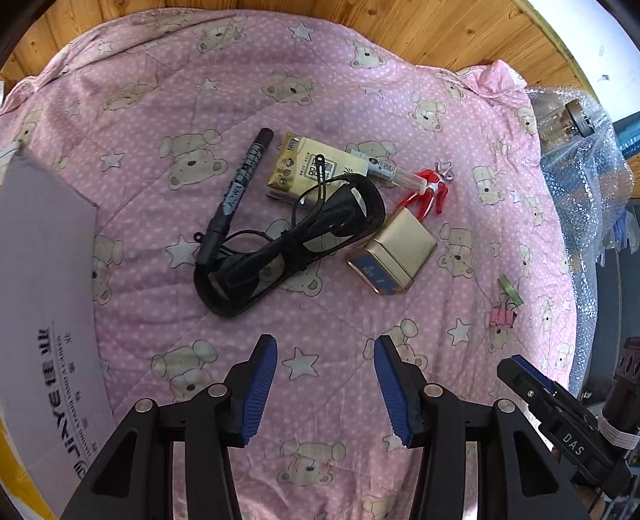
What is the depth value of the spot at (172, 179), in cm? Just the number.
Answer:
18.5
I'd like to know which is nearer the camera: the spot at (122, 403) or the spot at (414, 132).
Answer:
spot at (122, 403)
Would you say the spot at (384, 375) lies more than 20 cm from where the camera is? Reply YES or NO.
Answer:
NO
